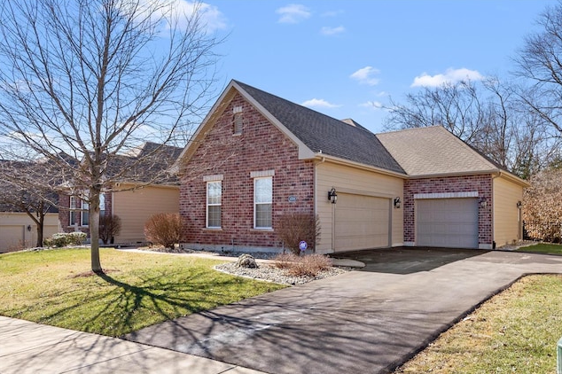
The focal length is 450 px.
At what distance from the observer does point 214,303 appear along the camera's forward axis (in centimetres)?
834

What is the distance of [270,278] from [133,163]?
14.2 ft

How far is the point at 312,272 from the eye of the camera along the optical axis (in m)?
11.0

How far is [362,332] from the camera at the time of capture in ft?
20.5

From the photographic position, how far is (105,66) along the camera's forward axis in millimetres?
10868

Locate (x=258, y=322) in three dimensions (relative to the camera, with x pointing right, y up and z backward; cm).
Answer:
(-35, -212, -704)

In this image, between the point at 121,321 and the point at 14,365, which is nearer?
the point at 14,365

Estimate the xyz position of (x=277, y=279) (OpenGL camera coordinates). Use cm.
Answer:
(-9, -216, -1045)

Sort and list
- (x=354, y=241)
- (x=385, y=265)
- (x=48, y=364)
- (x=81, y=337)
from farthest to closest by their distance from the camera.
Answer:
(x=354, y=241) > (x=385, y=265) > (x=81, y=337) > (x=48, y=364)

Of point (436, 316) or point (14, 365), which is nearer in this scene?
point (14, 365)

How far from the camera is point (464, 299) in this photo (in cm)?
812

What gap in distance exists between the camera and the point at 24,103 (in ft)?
32.7

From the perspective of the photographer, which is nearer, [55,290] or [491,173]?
[55,290]

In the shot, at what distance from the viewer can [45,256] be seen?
16439mm

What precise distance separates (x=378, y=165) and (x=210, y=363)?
563 inches

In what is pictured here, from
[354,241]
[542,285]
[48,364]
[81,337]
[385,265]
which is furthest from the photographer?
[354,241]

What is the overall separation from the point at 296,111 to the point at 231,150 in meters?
3.42

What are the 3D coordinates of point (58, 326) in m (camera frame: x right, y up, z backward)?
(-3.77, -2.36, -7.61)

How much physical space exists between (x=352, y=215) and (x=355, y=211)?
0.27 m

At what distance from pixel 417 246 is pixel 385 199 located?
2695 millimetres

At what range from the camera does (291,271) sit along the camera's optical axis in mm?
11148

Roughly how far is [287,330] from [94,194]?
22.9ft

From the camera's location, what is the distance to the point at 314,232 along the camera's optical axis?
14459mm
